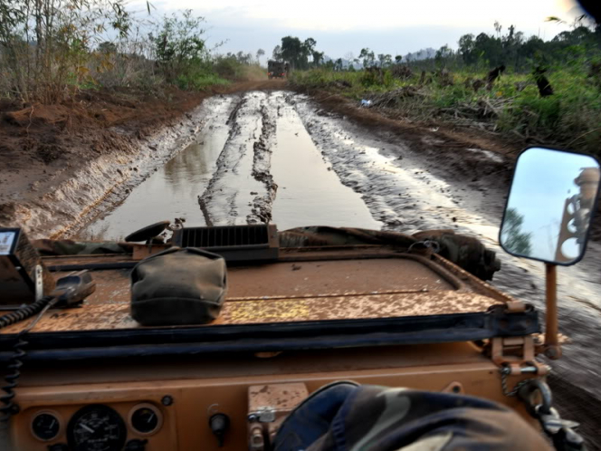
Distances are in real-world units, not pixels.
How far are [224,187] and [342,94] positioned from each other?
671 inches

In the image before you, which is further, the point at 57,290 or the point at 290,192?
the point at 290,192

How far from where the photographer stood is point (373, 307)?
1964mm

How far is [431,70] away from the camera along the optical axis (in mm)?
24938

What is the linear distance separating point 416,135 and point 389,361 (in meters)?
12.2

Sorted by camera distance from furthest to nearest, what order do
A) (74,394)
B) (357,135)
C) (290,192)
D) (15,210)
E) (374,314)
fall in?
(357,135) → (290,192) → (15,210) → (374,314) → (74,394)

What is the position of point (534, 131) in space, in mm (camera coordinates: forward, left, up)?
(10975, -4277, 1714)

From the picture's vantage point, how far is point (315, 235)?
3056mm

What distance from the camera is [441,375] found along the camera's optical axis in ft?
5.58

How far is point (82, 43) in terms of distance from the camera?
1304 centimetres

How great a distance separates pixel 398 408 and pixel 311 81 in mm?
36006

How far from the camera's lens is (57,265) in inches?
104

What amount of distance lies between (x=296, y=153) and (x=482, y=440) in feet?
40.5

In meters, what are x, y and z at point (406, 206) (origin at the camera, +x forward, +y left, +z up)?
(8.24, -1.47, 0.26)

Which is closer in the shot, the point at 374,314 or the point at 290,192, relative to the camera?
the point at 374,314

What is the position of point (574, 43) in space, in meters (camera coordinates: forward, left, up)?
(12.33, -5.61, 3.72)

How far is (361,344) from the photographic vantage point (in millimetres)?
1735

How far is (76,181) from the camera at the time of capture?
9.16 m

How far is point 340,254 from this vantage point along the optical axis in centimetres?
280

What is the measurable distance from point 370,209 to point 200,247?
19.3 feet

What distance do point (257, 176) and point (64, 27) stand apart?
5813 millimetres

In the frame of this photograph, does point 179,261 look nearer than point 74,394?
No

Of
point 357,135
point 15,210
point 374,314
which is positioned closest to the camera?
point 374,314
